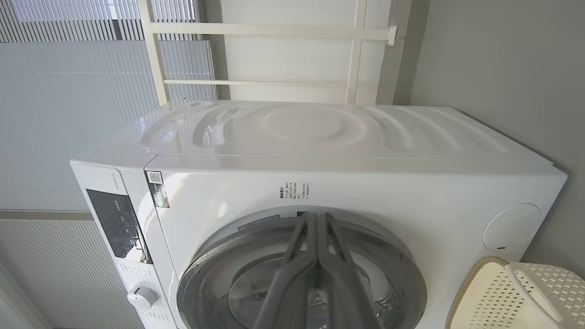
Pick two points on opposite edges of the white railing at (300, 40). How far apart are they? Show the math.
Physical size: about 88.3 cm
Endpoints: (145, 40), (394, 40)
Apparent size = 394 - 145 = 249 px
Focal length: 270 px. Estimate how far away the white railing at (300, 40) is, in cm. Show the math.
Distance from the camera = focal length * physical size / apparent size = 270 * 88.3 / 249 = 95.7 cm
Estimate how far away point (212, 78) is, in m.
1.103
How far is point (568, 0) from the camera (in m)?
0.421
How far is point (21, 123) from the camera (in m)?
1.201
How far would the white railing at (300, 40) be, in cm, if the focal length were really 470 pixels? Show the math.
Distance from the camera = focal length * physical size / apparent size = 470 * 88.3 / 249 = 166.7 cm
